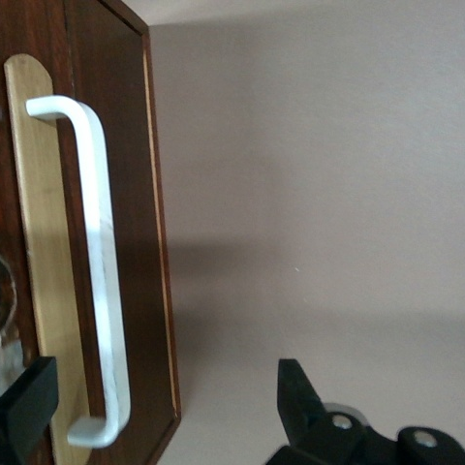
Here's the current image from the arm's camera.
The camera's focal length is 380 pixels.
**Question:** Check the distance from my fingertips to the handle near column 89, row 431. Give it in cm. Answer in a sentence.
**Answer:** The handle near column 89, row 431 sits 5 cm from the gripper's fingertips.

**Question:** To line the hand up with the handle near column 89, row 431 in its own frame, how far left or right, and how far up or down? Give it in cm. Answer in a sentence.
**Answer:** To center the handle near column 89, row 431 on the tool axis, the gripper moves 4 cm left and 3 cm down.

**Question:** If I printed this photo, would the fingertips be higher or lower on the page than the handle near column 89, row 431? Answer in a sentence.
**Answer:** In the photo, the fingertips appear higher than the handle near column 89, row 431.

